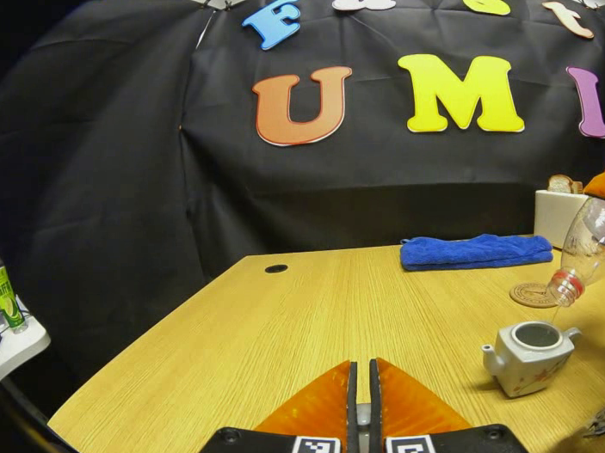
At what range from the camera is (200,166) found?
0.810 metres

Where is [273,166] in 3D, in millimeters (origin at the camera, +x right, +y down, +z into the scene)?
(-86, -189, 749)

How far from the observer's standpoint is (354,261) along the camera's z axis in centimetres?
60.0

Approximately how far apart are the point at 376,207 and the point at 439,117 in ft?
1.070

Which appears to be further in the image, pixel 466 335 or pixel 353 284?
pixel 353 284

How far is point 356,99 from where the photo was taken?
673 mm

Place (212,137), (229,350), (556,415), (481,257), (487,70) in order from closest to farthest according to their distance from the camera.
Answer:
(556,415), (229,350), (481,257), (487,70), (212,137)

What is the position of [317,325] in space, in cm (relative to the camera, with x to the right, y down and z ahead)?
(1.5, 14.5, 33.5)

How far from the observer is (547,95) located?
1.488ft

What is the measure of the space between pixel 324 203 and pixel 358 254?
17.8 centimetres

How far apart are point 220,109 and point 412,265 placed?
29.72 inches

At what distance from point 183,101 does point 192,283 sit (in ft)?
2.208

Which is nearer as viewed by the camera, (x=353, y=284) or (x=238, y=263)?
(x=353, y=284)

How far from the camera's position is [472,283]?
1.264ft

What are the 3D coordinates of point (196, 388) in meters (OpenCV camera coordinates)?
(-0.121, 0.179, 0.223)

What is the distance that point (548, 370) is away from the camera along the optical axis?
0.384ft

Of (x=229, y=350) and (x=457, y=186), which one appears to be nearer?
(x=229, y=350)

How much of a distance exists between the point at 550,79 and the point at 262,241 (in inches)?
40.95

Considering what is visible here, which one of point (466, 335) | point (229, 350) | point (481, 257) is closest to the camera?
point (466, 335)

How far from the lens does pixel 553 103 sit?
1.475 ft

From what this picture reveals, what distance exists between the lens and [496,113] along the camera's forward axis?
21.12 inches

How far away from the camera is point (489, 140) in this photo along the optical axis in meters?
0.560

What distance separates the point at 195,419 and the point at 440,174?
71.7cm
